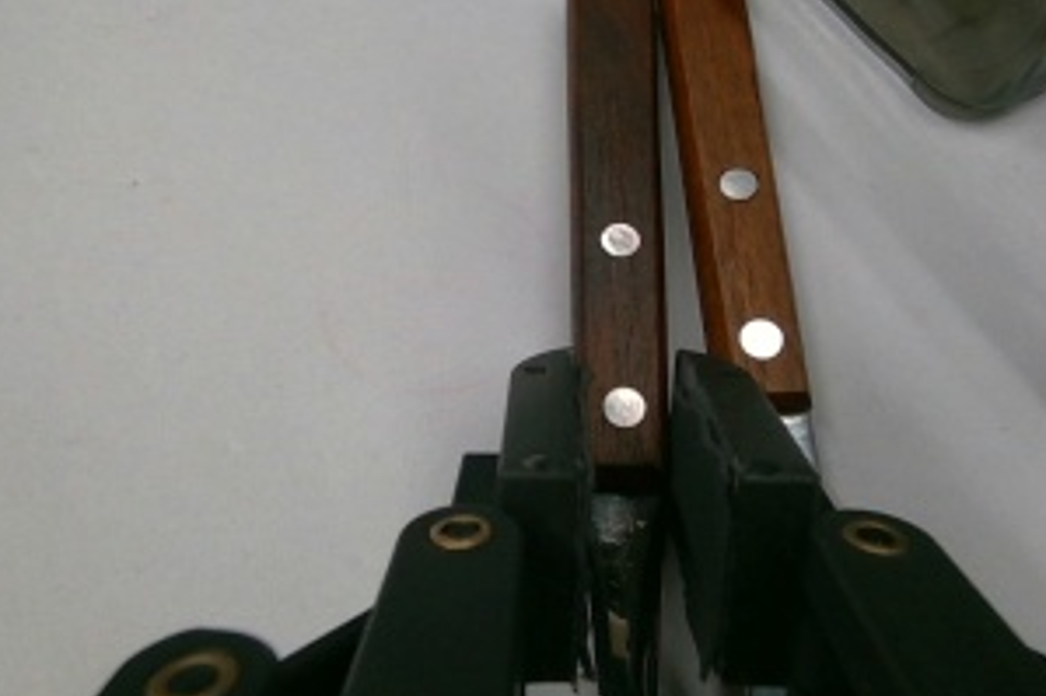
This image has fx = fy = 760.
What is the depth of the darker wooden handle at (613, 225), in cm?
9.5
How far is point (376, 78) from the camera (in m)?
0.141
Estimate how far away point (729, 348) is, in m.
0.091
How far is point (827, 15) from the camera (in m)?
0.144
